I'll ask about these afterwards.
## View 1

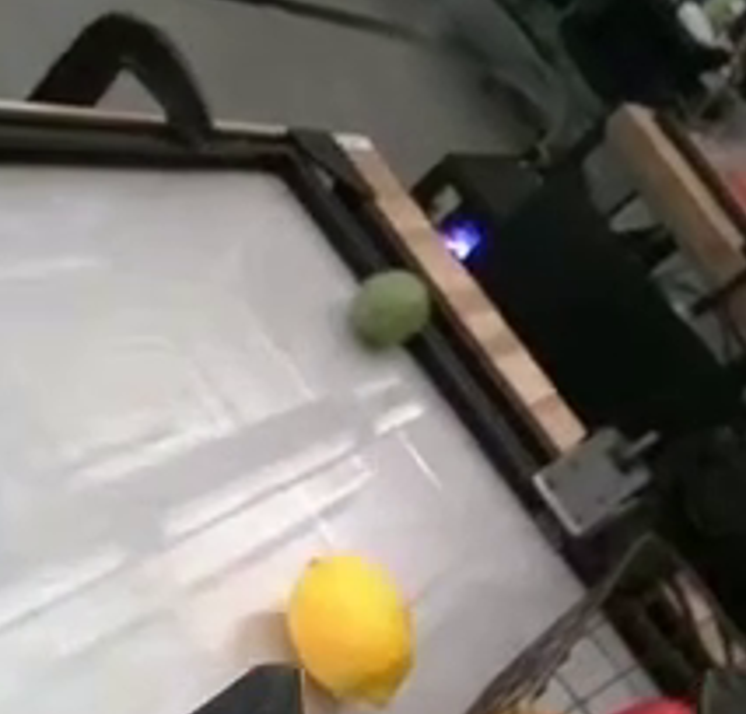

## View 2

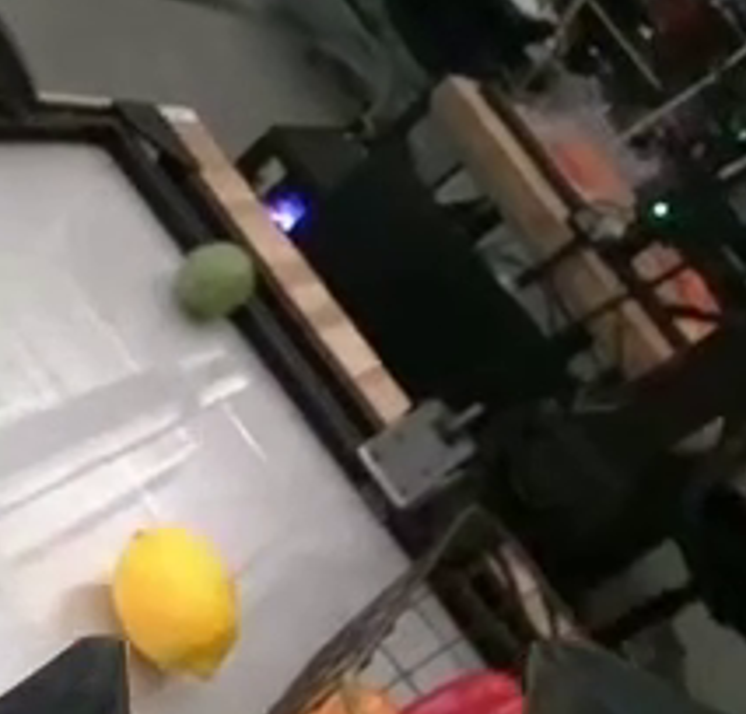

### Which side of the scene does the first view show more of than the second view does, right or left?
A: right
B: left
B: left

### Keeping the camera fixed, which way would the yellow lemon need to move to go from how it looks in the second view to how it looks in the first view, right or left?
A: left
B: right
B: right

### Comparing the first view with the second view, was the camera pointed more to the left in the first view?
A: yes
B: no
A: yes

